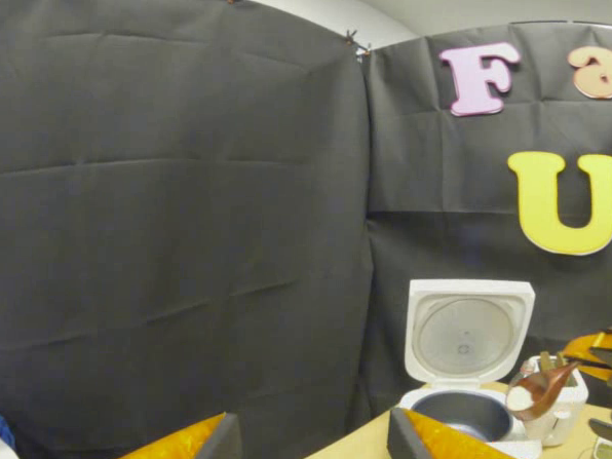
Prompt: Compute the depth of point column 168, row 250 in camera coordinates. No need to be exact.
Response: 29 inches

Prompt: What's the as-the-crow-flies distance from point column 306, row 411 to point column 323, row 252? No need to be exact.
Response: 25 inches

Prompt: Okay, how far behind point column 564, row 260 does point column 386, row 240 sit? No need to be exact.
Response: 18 inches

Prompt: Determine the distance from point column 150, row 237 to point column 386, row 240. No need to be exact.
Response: 32 inches

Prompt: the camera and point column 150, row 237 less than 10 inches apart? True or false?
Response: false

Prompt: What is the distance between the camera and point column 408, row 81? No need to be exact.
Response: 46 inches

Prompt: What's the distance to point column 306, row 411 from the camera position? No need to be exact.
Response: 38 inches

